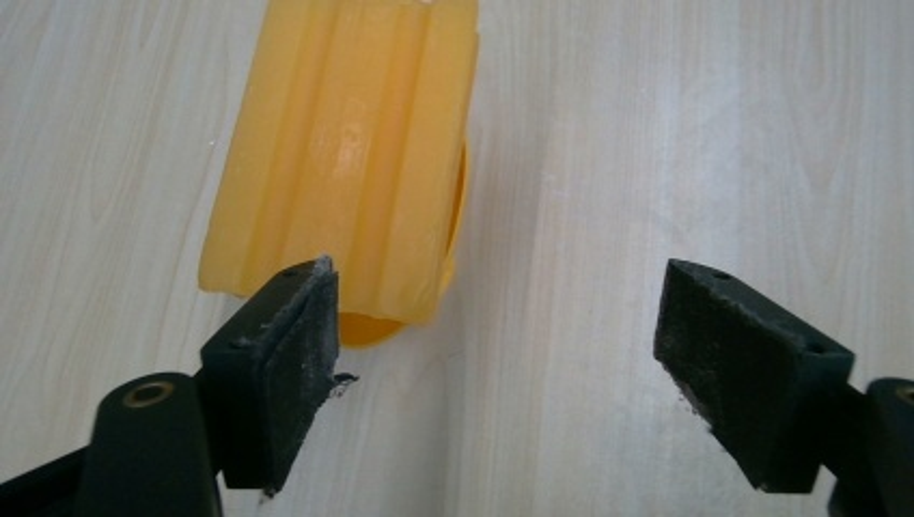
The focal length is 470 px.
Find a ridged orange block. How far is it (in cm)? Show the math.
Position in the image: (341, 186)
Endpoints: (233, 142), (461, 178)
Apparent size = √((461 - 233)² + (178 - 142)²) = 231 px
Real size ≈ 7.2 cm
Depth = focal length × real size / apparent size = 470 × 7.2 / 231 = 14.6 cm
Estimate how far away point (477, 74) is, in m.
0.24
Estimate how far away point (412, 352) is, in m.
0.21
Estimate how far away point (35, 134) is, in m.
0.25
